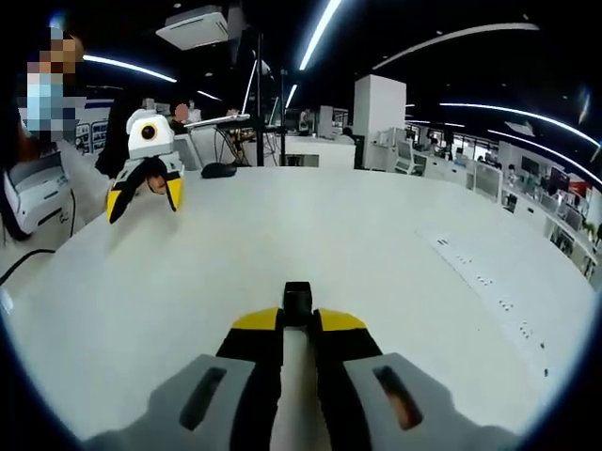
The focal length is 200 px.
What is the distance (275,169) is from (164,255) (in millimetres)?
459

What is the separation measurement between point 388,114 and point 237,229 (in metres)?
5.02

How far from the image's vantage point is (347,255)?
0.644 feet

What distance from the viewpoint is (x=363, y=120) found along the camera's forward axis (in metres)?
4.21

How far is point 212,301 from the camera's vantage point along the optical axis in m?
0.13

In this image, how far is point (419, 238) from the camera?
0.754 ft

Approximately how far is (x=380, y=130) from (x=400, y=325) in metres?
4.92

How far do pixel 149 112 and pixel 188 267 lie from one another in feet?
0.90

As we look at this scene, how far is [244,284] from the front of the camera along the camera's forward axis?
0.15 m

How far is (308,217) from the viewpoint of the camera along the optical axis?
274mm

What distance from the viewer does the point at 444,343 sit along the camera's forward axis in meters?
0.09

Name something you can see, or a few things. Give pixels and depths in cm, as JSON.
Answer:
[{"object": "white table", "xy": [395, 235], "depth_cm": 23.6}]

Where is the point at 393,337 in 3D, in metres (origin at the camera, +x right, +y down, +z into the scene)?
(0.062, 0.076, 0.106)

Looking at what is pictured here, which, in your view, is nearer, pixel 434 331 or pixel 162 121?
pixel 434 331

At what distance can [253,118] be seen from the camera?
28.89 inches

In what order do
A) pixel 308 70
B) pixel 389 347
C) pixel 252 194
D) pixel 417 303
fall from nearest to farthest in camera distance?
pixel 389 347 < pixel 417 303 < pixel 252 194 < pixel 308 70

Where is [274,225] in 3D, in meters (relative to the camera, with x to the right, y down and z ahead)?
(-0.033, 0.000, 0.250)

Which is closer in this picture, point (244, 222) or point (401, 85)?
point (244, 222)
